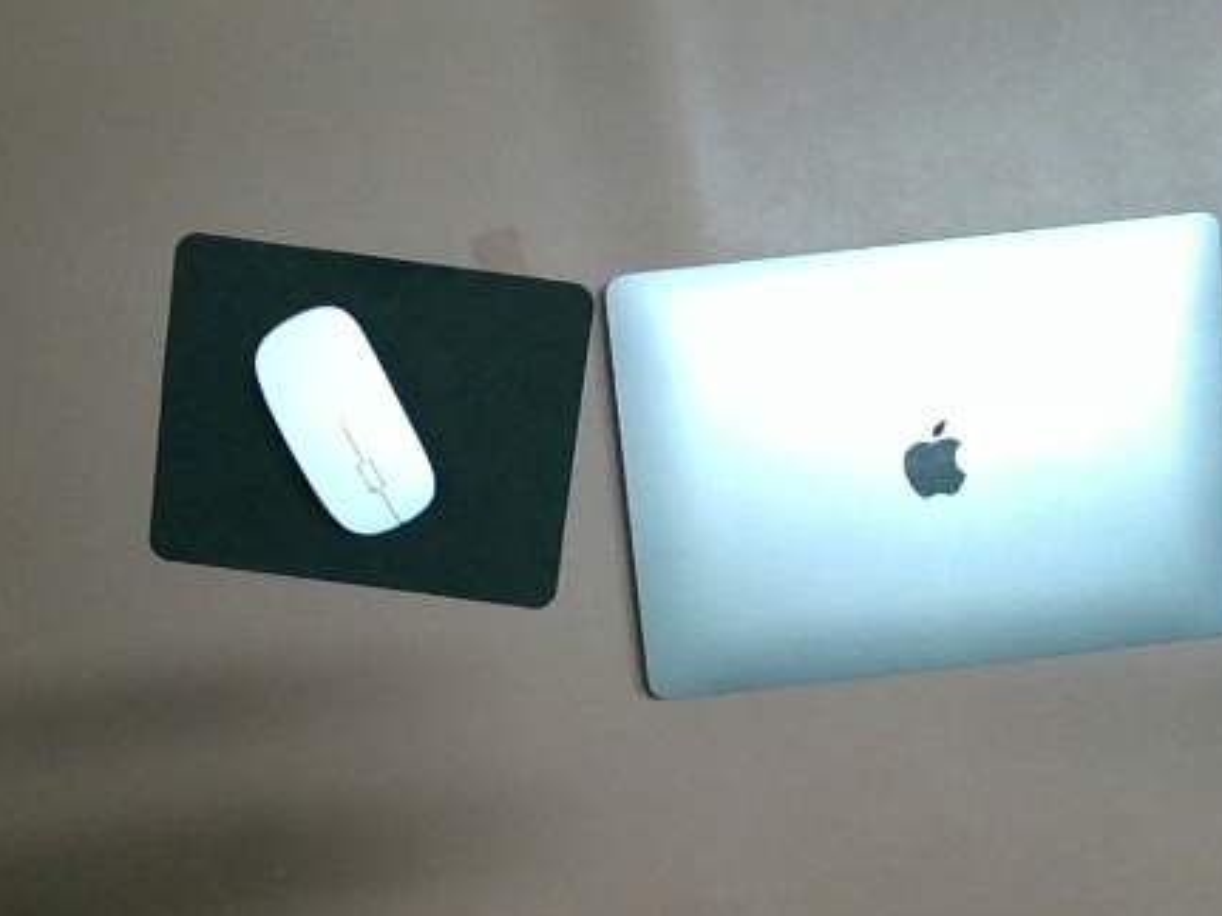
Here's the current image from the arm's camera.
Measure the mouse for me, longest side. (in cm) -> 11.2
Would the mouse make it through a 3 cm-wide passage? Write 1 for yes and 0 for no. -> 0
Depth of the laptop from the viewer? (in cm) -> 54.4
